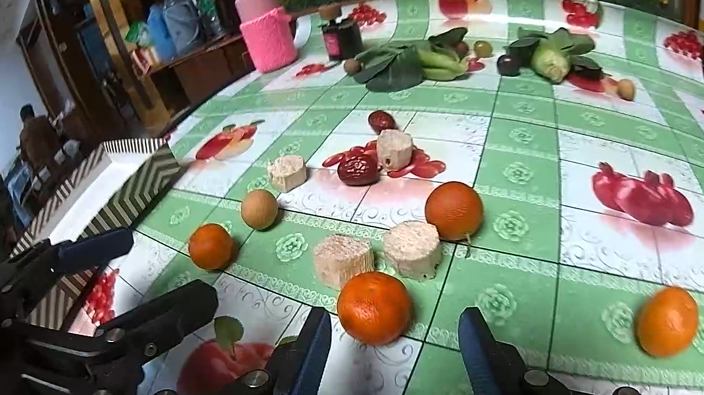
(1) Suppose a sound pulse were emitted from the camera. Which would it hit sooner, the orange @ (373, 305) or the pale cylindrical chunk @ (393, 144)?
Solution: the orange
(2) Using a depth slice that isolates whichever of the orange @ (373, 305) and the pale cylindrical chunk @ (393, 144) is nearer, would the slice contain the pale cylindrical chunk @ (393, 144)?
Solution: no
